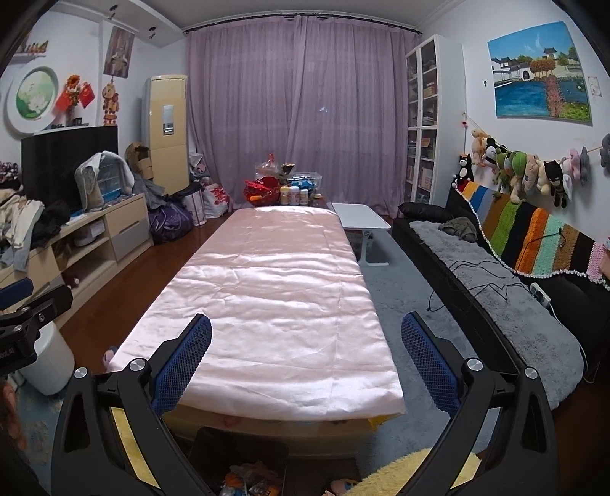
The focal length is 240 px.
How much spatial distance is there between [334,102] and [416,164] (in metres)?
1.10

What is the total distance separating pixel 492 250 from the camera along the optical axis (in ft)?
3.97

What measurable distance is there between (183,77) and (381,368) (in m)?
2.86

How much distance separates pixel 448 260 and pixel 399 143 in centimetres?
175.2

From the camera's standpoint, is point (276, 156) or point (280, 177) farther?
point (276, 156)

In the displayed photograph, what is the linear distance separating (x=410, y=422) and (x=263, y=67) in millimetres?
3051

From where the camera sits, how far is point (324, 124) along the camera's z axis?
227.2 cm

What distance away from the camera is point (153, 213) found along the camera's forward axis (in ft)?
5.75

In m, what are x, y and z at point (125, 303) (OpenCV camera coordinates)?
(-1.061, 0.308, 1.071)

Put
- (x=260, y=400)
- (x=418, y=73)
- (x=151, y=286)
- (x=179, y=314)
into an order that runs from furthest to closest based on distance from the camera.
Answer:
1. (x=418, y=73)
2. (x=151, y=286)
3. (x=179, y=314)
4. (x=260, y=400)

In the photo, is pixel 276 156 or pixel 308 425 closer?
pixel 308 425

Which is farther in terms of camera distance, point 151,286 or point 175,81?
point 175,81

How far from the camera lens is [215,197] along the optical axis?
8.009 ft

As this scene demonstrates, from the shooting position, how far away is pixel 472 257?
1.12m

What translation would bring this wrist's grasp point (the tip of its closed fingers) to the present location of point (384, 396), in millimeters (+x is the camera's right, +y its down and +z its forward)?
(122, 187, 168)

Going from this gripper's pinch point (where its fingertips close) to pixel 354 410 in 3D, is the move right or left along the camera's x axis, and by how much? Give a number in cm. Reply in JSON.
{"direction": "right", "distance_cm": 7.3}

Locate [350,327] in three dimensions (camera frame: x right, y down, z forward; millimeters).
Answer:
(94, 154, 453)

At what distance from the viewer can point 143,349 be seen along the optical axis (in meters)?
0.35

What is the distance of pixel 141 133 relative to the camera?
193.0 centimetres

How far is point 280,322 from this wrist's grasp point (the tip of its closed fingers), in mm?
358

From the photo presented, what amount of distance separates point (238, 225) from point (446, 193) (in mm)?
1841

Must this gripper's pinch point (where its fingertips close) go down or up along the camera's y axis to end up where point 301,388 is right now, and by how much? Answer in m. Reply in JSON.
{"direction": "down", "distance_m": 0.176}

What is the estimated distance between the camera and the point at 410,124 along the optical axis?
7.001 ft

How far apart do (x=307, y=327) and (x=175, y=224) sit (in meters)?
1.86

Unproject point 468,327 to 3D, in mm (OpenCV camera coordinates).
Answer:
(752, 351, 839)

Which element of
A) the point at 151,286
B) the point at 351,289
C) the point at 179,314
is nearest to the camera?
the point at 179,314

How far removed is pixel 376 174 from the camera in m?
2.47
